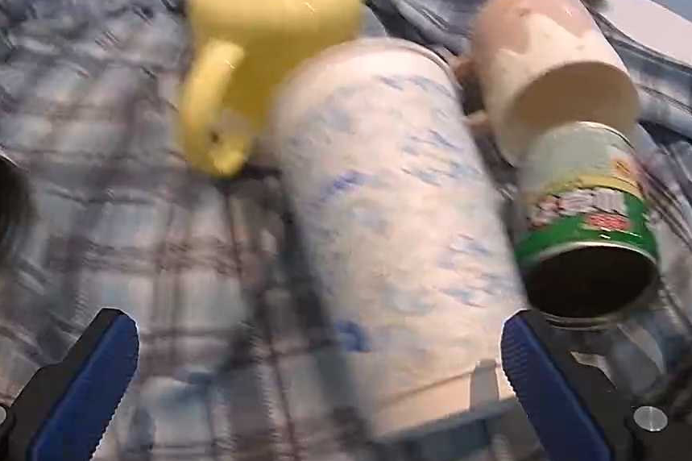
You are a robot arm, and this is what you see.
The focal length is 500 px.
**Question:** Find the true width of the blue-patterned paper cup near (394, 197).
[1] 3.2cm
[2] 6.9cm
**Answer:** 2

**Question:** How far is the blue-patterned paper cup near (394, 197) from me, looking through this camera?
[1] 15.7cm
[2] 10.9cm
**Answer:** 1

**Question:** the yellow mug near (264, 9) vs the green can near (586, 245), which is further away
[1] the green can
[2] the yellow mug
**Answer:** 2

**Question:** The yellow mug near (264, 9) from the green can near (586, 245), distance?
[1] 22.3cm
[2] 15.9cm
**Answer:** 2

